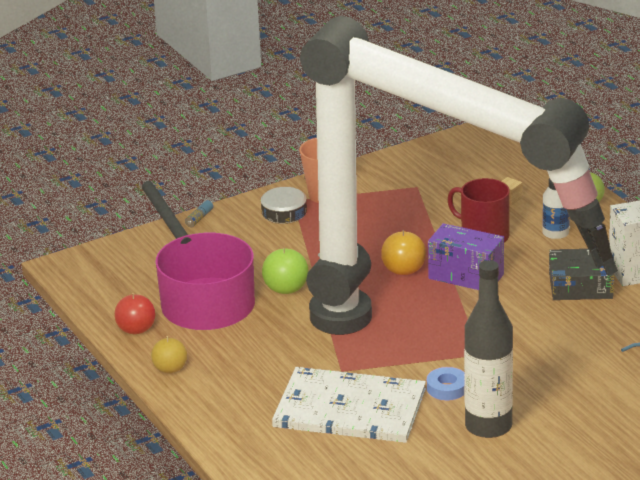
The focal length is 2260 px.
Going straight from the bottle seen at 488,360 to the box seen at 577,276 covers 0.44 meters.
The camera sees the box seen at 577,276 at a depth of 3.91 meters.
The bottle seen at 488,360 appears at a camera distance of 3.53 meters.
